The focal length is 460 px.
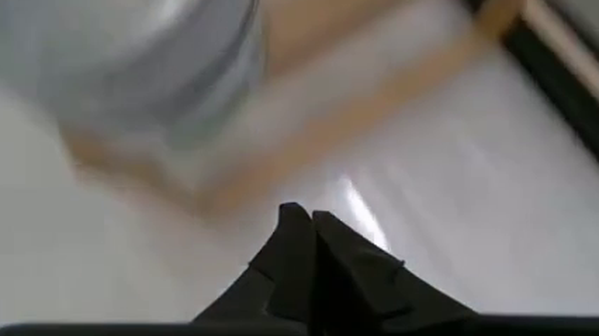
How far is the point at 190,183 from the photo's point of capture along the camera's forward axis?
32.3 centimetres

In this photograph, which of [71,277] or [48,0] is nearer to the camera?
[48,0]

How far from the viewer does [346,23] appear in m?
0.17

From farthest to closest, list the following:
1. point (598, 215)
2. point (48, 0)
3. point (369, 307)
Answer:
point (598, 215)
point (48, 0)
point (369, 307)

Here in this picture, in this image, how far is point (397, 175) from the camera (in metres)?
0.32

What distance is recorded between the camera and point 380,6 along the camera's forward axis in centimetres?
17.4

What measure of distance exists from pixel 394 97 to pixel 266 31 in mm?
189

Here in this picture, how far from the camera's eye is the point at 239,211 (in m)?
0.32

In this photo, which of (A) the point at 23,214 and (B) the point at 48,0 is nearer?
(B) the point at 48,0

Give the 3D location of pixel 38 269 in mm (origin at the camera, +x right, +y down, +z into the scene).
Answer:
(-186, 72, 313)

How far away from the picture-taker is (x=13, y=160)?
13.00 inches

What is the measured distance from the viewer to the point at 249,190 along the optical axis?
1.039 ft

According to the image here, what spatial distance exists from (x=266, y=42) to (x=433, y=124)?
7.78 inches

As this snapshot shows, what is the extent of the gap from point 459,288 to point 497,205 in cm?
6.1

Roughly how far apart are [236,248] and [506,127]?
8.04 inches

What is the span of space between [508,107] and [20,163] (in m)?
0.36

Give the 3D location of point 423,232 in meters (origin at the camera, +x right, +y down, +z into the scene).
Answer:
(0.082, 0.043, 0.311)

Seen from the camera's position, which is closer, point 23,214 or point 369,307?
point 369,307

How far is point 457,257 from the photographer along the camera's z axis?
12.07 inches

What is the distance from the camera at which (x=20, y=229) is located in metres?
0.32

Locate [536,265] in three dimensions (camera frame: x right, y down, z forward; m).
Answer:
(0.151, 0.062, 0.304)

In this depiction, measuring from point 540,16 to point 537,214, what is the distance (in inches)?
5.41

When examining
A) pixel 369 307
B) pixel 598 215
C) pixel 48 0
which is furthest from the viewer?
pixel 598 215
